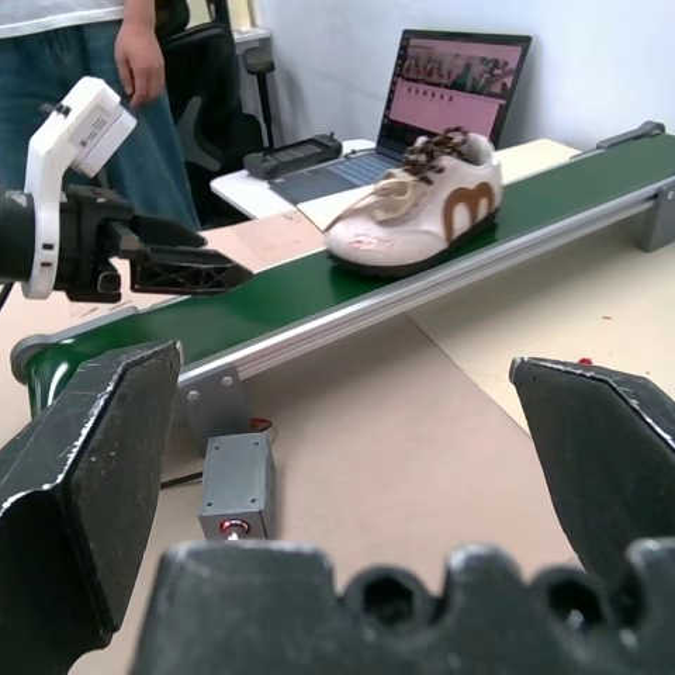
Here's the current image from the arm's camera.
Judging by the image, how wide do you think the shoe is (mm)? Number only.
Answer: 74
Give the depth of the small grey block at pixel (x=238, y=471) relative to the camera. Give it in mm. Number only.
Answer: 319
